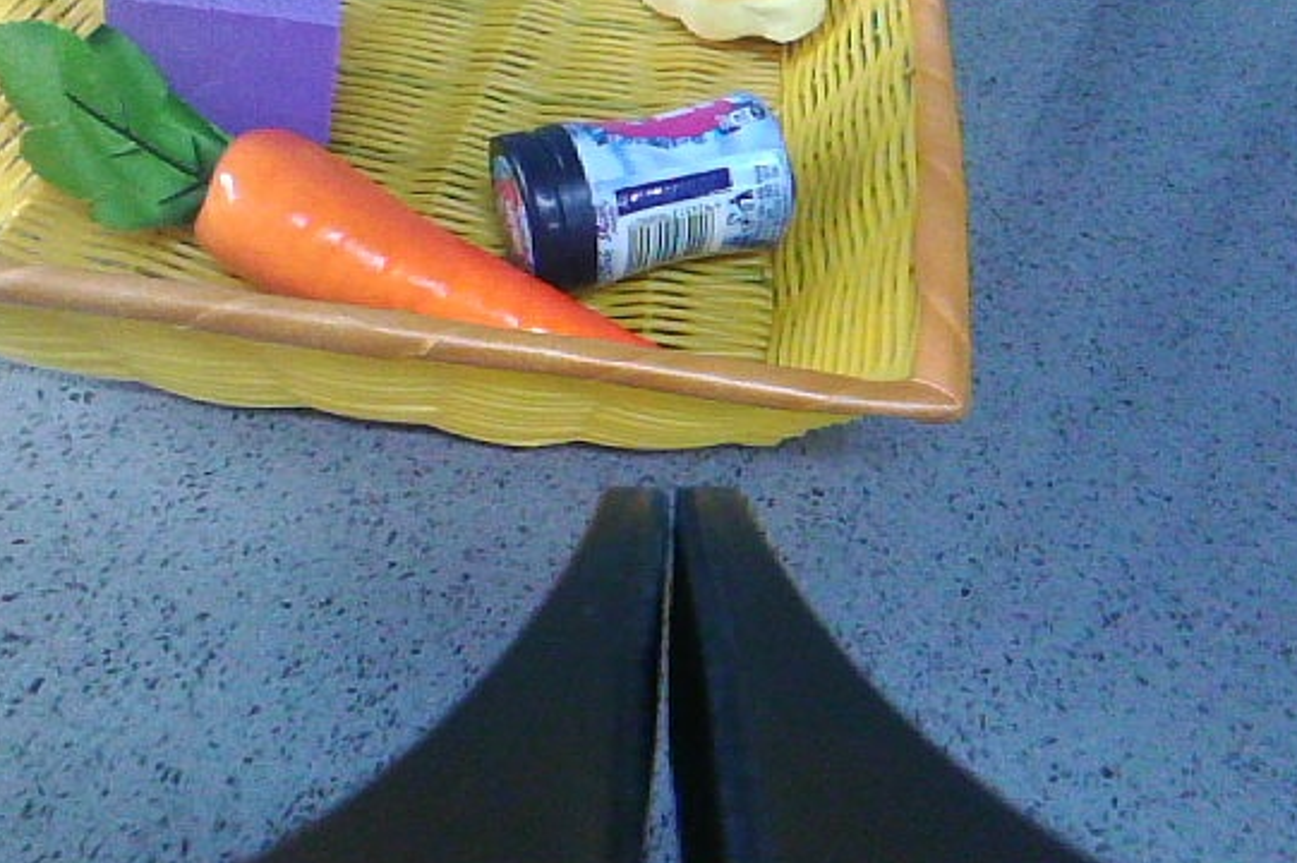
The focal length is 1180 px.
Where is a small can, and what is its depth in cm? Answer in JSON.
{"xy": [605, 200], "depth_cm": 32.2}
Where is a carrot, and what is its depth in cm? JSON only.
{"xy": [288, 216], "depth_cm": 30.9}
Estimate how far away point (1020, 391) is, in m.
0.360
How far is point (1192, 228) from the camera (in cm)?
42.3
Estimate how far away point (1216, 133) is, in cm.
46.5
